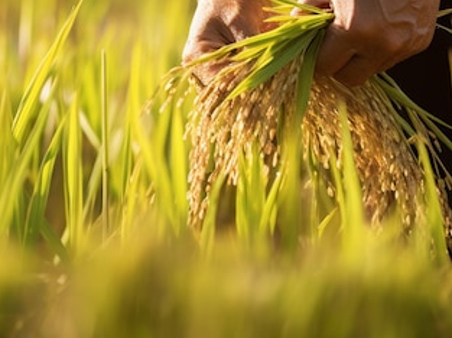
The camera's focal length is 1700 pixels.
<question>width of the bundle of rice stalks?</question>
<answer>0.8 ft</answer>
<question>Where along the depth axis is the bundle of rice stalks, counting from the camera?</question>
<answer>4.7 ft</answer>
